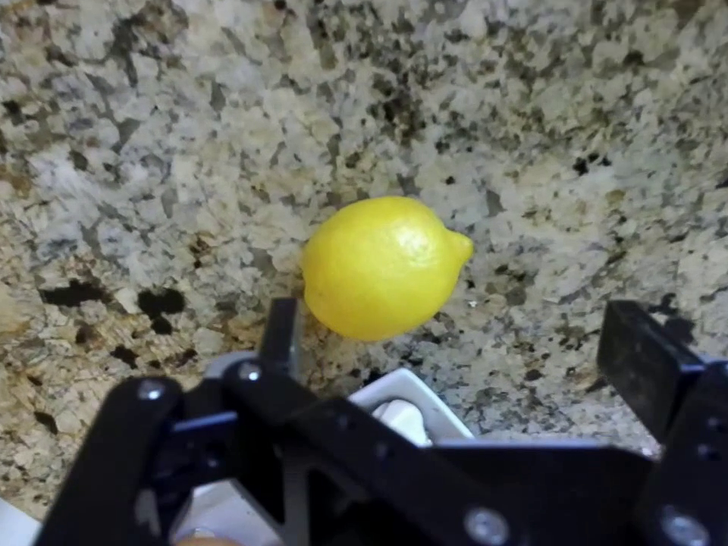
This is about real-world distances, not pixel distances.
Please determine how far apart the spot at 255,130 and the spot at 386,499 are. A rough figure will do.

19 centimeters

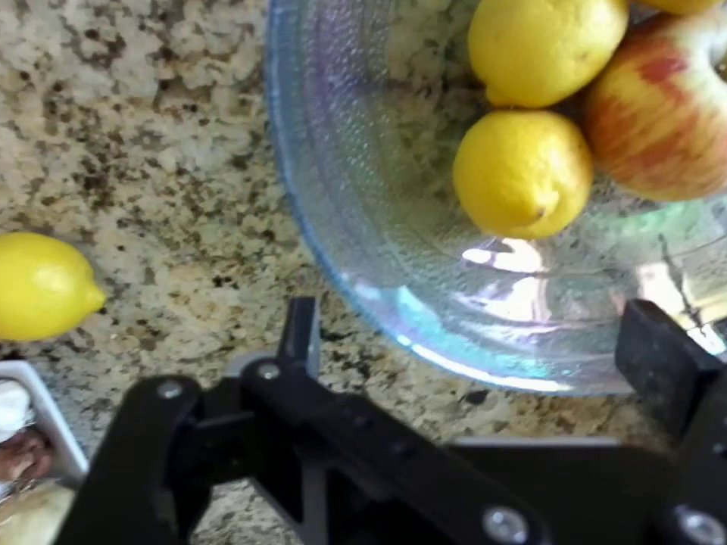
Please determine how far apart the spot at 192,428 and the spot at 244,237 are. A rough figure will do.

23 centimeters

